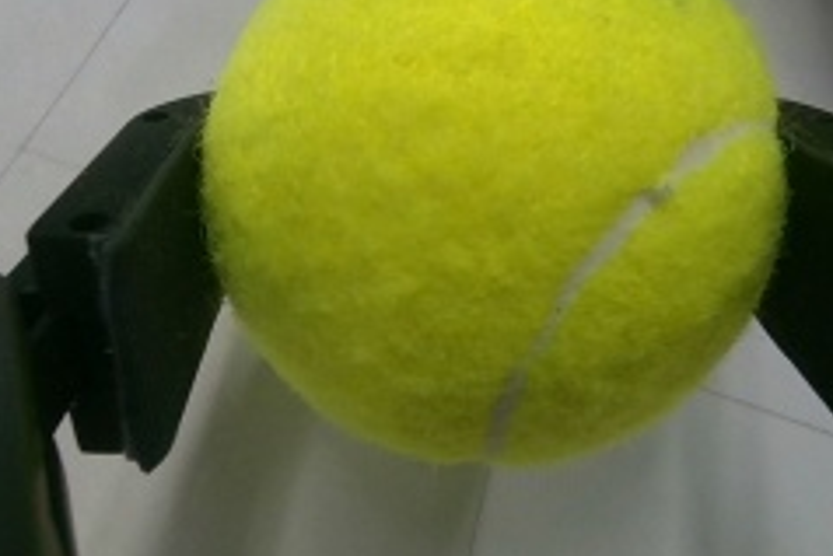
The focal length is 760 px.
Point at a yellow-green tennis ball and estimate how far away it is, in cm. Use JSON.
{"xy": [495, 194], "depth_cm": 5.7}
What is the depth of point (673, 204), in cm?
6.0
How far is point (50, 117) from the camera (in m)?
0.135
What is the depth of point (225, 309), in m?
0.118
